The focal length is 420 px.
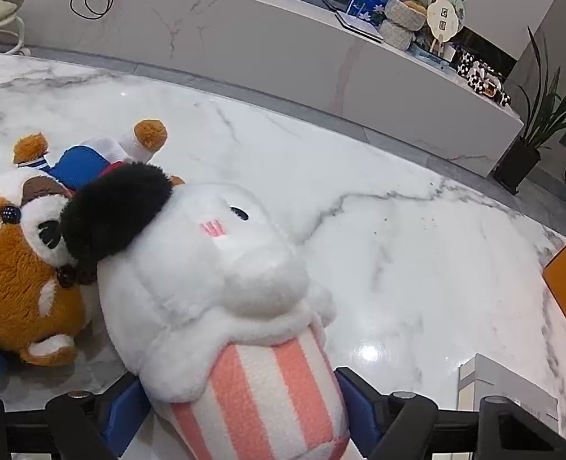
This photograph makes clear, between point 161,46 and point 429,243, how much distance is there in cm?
119.2

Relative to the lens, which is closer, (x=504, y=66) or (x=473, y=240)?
(x=473, y=240)

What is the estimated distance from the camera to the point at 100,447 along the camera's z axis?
0.220 feet

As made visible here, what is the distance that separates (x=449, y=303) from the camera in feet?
0.895

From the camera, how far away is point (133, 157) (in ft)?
0.594

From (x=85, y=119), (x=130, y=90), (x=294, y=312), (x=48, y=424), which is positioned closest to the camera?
(x=48, y=424)

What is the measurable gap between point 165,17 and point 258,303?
51.04 inches

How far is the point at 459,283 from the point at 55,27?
53.83 inches

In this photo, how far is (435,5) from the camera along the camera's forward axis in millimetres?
1315

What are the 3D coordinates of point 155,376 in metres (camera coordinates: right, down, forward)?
(-0.034, 0.039, 0.106)

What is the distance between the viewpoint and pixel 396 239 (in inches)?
11.76

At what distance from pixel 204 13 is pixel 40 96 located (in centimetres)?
105.8

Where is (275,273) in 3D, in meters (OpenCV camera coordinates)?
(-0.002, 0.012, 0.112)

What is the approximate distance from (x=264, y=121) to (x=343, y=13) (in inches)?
49.98

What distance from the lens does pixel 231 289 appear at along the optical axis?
0.108 metres

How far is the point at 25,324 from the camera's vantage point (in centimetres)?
11.8

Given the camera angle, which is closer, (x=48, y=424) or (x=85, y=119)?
(x=48, y=424)

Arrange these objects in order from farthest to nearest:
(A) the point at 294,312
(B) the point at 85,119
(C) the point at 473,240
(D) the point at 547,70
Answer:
1. (D) the point at 547,70
2. (C) the point at 473,240
3. (B) the point at 85,119
4. (A) the point at 294,312

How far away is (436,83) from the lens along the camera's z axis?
1364mm

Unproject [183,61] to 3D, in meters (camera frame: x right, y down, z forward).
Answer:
(-0.310, -0.552, 1.266)

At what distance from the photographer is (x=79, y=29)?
1.127 meters

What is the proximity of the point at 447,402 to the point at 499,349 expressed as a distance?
0.262 feet

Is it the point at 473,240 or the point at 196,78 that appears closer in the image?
the point at 473,240
